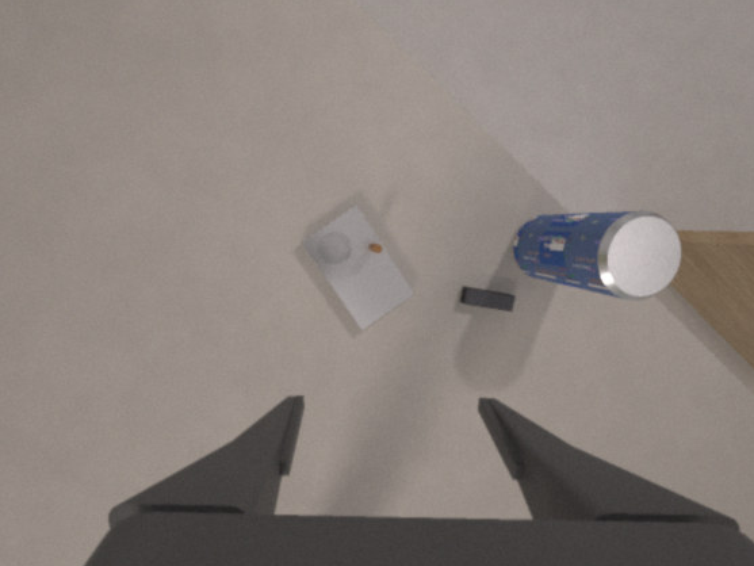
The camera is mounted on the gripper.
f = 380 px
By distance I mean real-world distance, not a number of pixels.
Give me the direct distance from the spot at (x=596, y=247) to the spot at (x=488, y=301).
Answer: around 122 millimeters
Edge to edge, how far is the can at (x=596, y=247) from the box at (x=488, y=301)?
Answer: around 25 millimeters
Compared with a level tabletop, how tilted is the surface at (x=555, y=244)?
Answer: around 90°
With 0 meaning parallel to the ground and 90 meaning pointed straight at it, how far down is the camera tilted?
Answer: around 76°
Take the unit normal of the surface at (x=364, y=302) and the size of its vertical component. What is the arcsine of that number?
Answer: around 90°
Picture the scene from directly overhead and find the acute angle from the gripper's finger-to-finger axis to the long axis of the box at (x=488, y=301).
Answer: around 10°
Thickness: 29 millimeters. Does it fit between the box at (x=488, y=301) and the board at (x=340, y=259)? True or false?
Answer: true
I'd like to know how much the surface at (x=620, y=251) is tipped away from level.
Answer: around 0°
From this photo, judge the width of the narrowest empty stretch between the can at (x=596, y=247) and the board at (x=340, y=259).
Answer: around 111 millimeters
